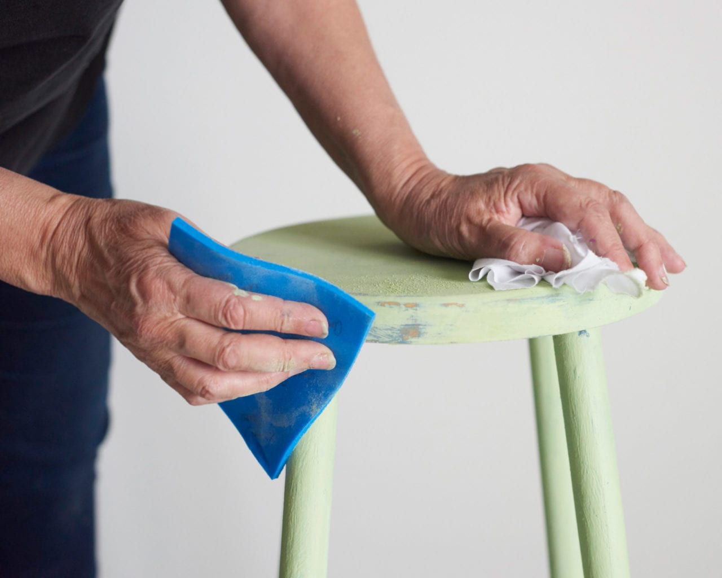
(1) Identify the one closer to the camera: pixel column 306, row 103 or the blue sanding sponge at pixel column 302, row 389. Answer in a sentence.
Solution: Out of pixel column 306, row 103 and the blue sanding sponge at pixel column 302, row 389, closest to the camera is the blue sanding sponge at pixel column 302, row 389.
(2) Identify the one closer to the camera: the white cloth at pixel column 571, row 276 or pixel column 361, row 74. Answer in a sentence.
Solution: Out of the white cloth at pixel column 571, row 276 and pixel column 361, row 74, closest to the camera is the white cloth at pixel column 571, row 276.
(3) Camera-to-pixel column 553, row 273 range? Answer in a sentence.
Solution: Looking through the camera, pixel column 553, row 273 is about 28.9 in away.
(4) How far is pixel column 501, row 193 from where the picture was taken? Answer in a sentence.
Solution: The estimated depth of pixel column 501, row 193 from the camera is 30.9 in.
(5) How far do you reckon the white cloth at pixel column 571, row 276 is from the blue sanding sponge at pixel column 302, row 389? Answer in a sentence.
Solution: The Euclidean distance from the white cloth at pixel column 571, row 276 to the blue sanding sponge at pixel column 302, row 389 measures 6.4 in.
